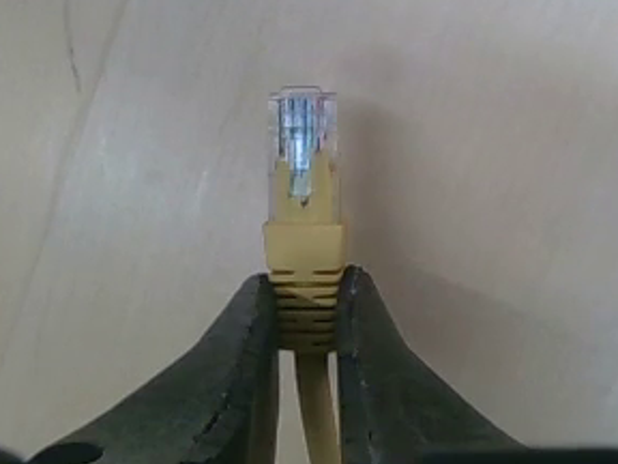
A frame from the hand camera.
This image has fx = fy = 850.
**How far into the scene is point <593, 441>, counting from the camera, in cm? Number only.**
16.6

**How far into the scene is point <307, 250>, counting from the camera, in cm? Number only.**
13.8

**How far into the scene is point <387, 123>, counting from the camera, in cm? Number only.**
16.0

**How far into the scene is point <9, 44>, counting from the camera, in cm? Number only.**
17.2

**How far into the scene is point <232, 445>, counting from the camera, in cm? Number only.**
8.2

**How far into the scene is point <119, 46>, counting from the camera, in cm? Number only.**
16.7

